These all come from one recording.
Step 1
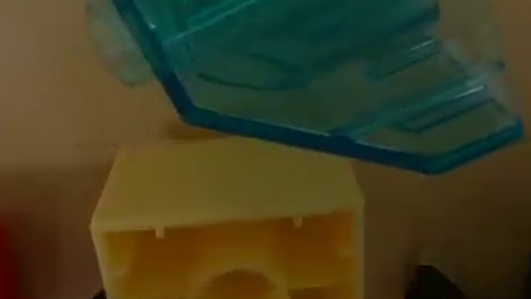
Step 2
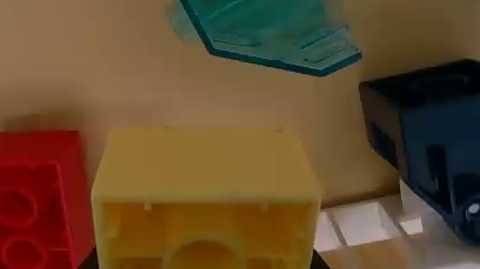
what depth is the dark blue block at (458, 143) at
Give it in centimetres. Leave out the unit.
10.7
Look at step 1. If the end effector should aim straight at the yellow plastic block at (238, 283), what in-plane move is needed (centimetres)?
0.5 left, then 1.8 up
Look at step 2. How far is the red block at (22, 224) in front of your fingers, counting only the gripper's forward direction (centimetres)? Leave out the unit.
3.0
